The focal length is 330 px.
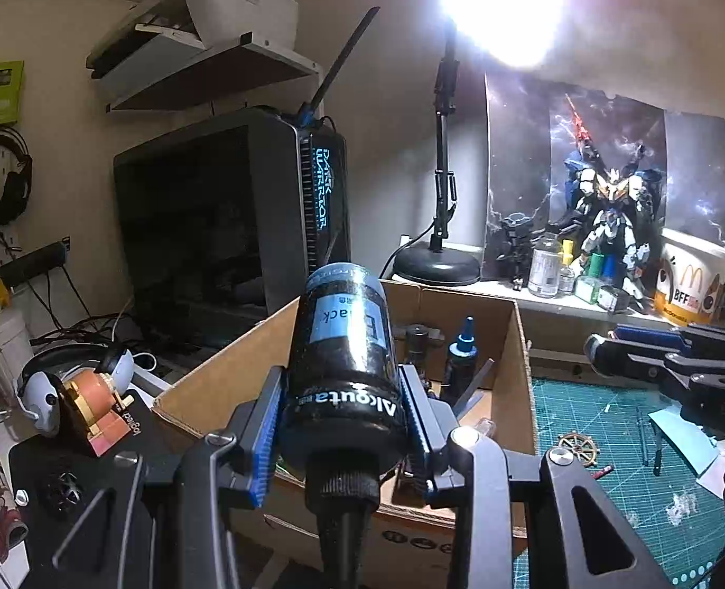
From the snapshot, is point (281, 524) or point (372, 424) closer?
point (372, 424)

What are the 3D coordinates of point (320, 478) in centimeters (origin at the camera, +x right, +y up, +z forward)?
(-1.0, -4.8, 7.5)

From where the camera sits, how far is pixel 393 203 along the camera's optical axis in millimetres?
645

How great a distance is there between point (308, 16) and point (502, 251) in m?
0.617

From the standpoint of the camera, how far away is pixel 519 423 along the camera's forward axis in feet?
0.780

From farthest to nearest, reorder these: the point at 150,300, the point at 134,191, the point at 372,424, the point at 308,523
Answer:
1. the point at 150,300
2. the point at 134,191
3. the point at 308,523
4. the point at 372,424

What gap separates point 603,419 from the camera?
0.378 metres

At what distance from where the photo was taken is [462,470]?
7.0 cm

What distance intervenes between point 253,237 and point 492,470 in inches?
18.48

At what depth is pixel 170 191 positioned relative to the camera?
0.490m

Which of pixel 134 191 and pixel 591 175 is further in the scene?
pixel 134 191

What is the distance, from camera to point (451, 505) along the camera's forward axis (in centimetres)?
6.7

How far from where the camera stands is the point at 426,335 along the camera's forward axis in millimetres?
445

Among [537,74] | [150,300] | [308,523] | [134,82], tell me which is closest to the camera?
[308,523]

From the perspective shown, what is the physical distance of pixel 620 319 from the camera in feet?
1.307

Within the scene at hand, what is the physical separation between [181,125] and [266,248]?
0.574 meters

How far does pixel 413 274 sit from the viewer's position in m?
0.504

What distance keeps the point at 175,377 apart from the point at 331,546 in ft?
2.338

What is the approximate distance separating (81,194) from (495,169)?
2.832ft

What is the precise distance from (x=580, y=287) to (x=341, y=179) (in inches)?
17.46

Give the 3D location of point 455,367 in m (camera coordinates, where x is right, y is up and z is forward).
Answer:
(0.120, -0.094, 0.400)

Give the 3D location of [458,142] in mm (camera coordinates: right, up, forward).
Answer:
(185, 288, 557)
